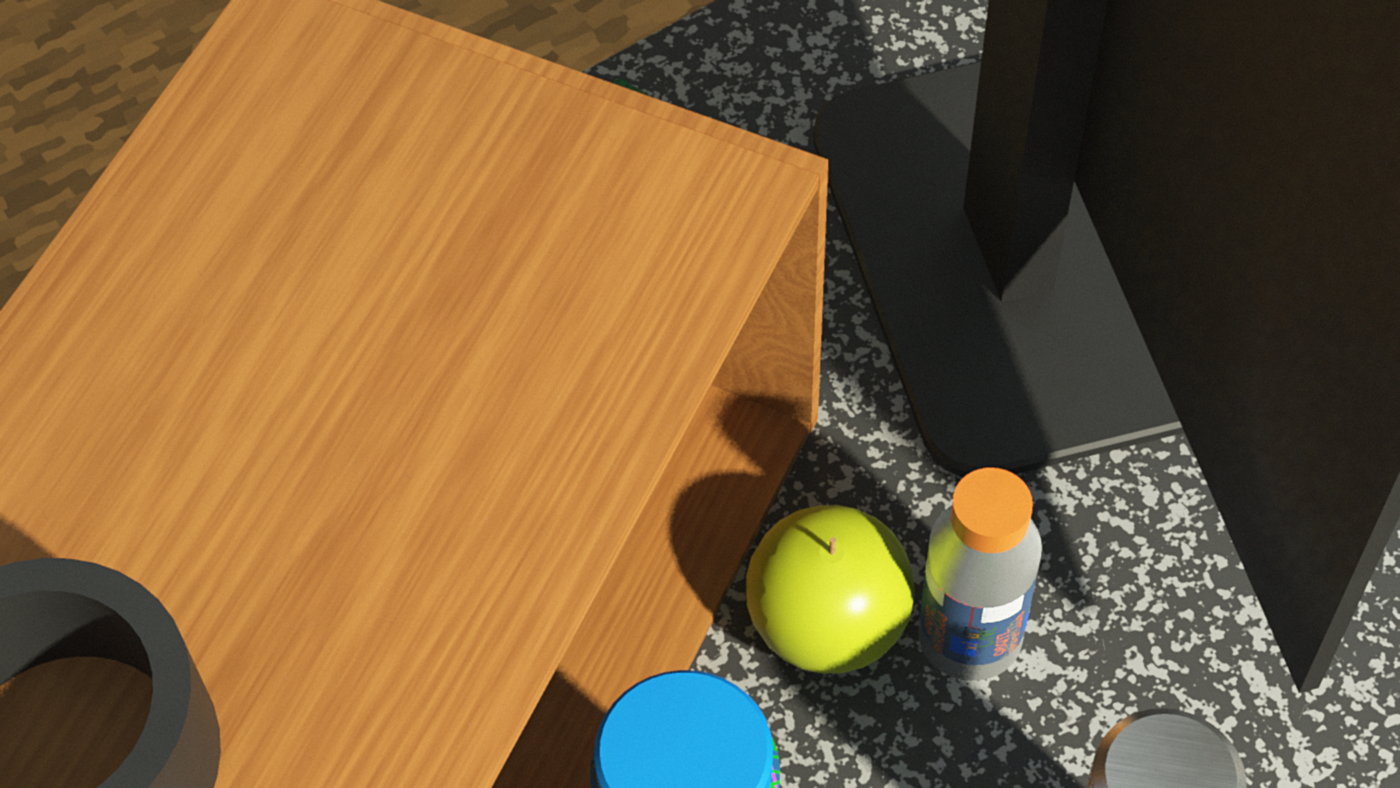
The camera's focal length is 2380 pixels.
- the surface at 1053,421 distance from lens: 103.9 cm.
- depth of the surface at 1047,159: 98.8 cm.
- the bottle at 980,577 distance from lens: 91.4 cm.
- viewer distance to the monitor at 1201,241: 87.4 cm.
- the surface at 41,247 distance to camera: 191.2 cm.
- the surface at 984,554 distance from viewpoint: 90.7 cm.
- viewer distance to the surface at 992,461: 102.9 cm.
